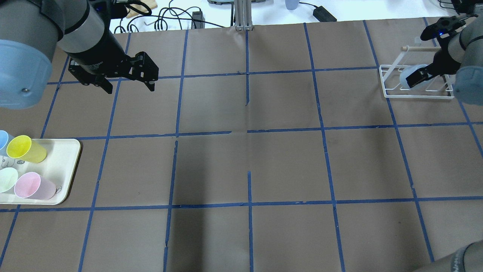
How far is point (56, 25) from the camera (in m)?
0.302
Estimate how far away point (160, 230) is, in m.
0.771
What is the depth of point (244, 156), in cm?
85.2
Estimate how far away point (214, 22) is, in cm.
119.4
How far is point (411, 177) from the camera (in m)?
0.797
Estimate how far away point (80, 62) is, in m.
0.414
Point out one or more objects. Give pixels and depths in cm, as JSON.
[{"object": "yellow plastic cup", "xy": [22, 147], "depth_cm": 85.8}, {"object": "aluminium frame post", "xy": [243, 10], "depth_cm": 97.6}, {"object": "cream plastic tray", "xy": [59, 163], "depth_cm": 86.9}, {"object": "black power adapter", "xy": [320, 13], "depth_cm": 116.6}, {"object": "pale green plastic cup", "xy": [9, 176], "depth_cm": 80.9}, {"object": "pink plastic cup", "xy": [31, 185], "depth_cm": 80.0}]
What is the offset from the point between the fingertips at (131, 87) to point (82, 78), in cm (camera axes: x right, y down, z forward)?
-6.5, -0.6, -6.4
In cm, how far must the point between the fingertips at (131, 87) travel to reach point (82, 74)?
9.5
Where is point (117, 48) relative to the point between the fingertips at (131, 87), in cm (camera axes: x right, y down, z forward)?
3.1, -4.2, -12.8
